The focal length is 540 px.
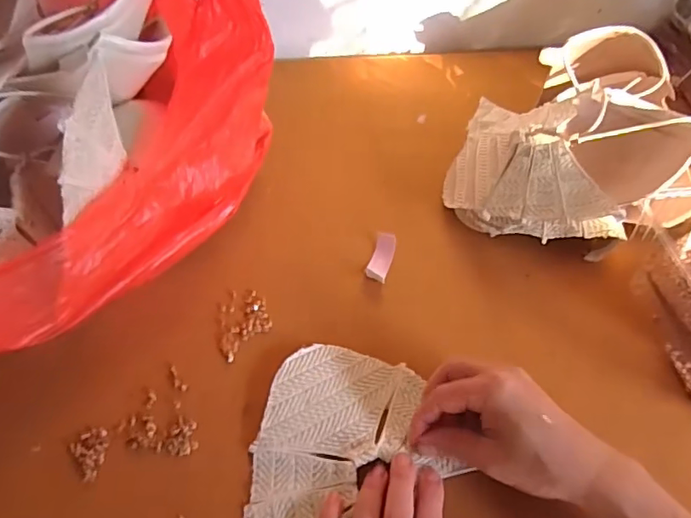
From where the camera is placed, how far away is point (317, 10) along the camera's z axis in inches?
26.61

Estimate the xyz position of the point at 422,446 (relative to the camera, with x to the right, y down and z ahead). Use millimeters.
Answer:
(53, 129, 368)

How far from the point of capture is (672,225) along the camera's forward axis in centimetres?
46.6

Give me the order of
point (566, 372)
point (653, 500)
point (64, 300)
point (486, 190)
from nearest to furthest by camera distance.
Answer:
point (653, 500) < point (64, 300) < point (566, 372) < point (486, 190)

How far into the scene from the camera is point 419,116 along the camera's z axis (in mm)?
622

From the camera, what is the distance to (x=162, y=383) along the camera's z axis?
0.42 metres

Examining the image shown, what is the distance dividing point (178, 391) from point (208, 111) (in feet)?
0.72

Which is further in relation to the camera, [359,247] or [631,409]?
[359,247]

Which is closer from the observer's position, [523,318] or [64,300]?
[64,300]

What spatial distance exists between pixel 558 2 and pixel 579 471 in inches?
24.23

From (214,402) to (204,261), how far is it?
0.14 metres

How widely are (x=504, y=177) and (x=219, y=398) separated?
0.30 meters

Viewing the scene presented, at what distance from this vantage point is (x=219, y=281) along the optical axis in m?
0.48

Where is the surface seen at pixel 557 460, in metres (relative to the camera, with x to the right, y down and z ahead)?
(0.127, 0.121, 0.314)

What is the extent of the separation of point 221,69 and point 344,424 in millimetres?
296

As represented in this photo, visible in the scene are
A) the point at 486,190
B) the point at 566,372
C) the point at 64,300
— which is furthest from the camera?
the point at 486,190

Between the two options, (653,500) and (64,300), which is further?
(64,300)

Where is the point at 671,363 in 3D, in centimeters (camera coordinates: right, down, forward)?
(26.5, 8.5, 42.2)

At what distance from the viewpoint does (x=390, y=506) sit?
1.114 ft

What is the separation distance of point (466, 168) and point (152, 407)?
1.138ft

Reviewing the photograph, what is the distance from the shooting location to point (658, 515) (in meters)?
0.29

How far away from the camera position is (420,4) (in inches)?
27.06

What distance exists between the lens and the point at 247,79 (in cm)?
45.1
